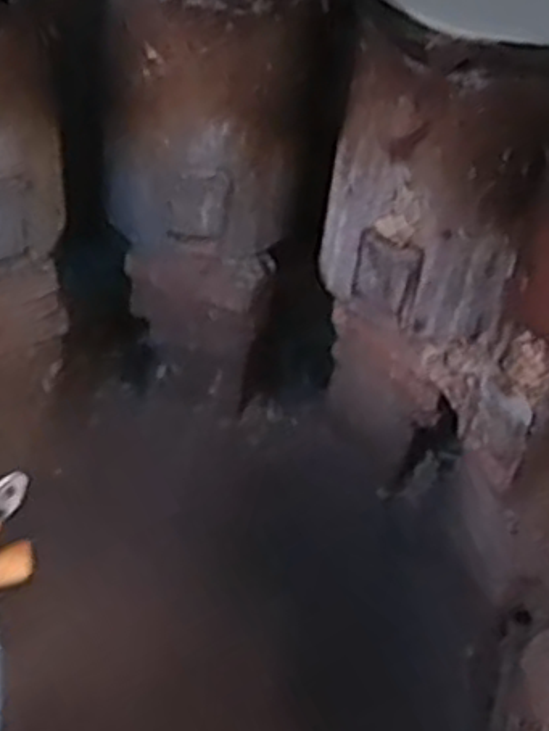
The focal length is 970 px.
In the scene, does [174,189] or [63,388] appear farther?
[63,388]

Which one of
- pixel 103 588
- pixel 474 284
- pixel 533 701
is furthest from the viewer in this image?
pixel 103 588

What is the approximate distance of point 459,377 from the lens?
1.502 metres

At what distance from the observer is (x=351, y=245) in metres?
1.592

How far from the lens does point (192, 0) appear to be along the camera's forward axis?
1386mm

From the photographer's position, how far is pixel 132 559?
1.752 m

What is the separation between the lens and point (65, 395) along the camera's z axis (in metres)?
1.777

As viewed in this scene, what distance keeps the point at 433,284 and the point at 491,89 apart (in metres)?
0.326

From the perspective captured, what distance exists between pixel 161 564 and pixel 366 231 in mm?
707

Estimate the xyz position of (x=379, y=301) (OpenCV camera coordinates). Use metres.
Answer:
(0.166, -0.103, 1.596)

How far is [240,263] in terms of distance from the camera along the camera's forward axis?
1664 mm

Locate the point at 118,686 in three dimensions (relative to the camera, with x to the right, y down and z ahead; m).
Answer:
(-0.262, 0.537, 1.590)

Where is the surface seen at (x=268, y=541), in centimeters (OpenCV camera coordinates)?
(-1.4, 32.6, 179.1)

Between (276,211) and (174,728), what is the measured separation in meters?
0.871

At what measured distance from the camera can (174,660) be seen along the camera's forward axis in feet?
5.373

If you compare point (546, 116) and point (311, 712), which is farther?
point (311, 712)

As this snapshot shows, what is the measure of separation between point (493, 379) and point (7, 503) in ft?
2.646

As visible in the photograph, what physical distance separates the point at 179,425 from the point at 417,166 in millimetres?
711

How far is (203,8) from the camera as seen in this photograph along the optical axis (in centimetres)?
140.2

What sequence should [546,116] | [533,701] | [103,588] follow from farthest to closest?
[103,588] > [546,116] > [533,701]

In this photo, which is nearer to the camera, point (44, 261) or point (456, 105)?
point (456, 105)

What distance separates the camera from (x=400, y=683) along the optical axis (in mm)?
1565

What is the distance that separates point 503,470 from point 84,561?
0.779 metres
